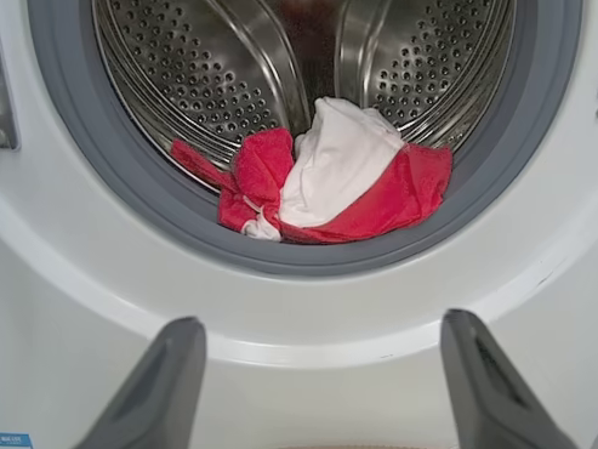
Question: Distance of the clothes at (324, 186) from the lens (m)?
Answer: 0.458 m.

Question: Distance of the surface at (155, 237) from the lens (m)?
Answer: 0.426 m.

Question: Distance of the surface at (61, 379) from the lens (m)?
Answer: 0.471 m.

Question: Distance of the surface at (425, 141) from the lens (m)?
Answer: 0.487 m.

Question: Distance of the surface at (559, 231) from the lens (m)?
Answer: 0.421 m.

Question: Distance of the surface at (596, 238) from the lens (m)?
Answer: 0.407 m.

